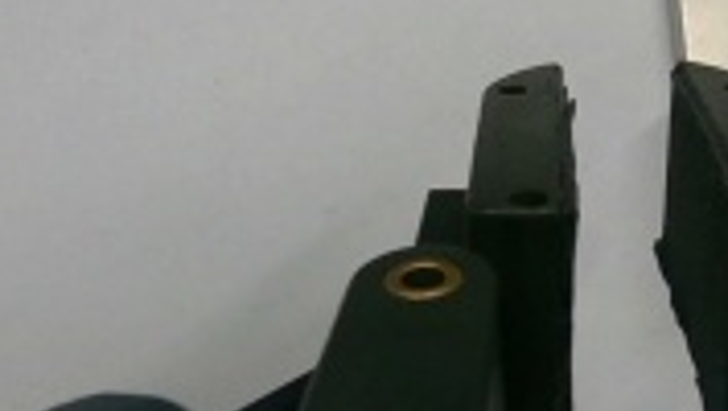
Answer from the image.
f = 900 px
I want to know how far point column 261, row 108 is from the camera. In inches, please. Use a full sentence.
Measured from the camera, point column 261, row 108 is 7 inches away.
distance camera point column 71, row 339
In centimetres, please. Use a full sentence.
The z-distance from the camera to point column 71, row 339 is 16 centimetres.
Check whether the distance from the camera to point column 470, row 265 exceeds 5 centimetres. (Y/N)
Y
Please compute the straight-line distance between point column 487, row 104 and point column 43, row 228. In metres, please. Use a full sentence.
A straight line from point column 487, row 104 to point column 43, row 228 would be 0.10 metres long.
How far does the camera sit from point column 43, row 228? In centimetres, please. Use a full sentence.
The z-distance from the camera to point column 43, row 228 is 17 centimetres.
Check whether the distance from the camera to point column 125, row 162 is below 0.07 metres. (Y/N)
N
